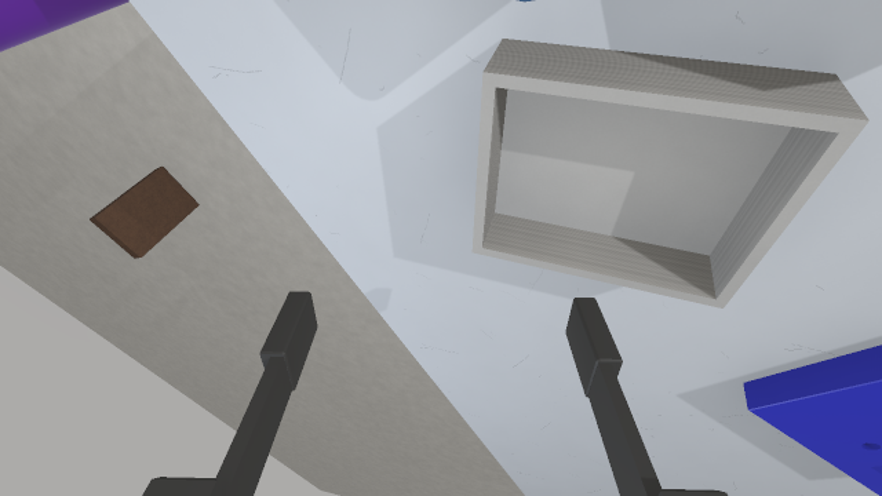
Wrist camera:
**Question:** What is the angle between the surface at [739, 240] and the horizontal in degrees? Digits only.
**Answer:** 90

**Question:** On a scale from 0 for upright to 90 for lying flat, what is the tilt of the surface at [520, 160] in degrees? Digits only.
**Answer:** 90

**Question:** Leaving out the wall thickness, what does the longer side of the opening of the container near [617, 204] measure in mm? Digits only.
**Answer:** 95

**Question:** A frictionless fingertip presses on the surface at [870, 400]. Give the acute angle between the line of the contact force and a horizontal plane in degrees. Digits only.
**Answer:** 90

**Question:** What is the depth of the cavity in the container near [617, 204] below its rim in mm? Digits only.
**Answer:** 25

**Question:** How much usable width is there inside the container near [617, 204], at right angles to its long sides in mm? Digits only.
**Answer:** 74

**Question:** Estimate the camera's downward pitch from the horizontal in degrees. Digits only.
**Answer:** 41

